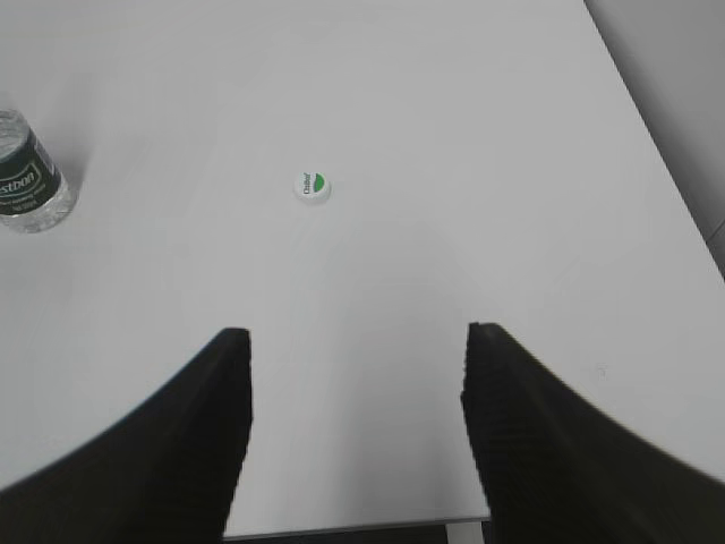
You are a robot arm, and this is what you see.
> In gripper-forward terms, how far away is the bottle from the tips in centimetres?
Around 31.5 cm
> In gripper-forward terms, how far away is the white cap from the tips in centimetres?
Around 35.2 cm
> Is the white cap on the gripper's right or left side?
Left
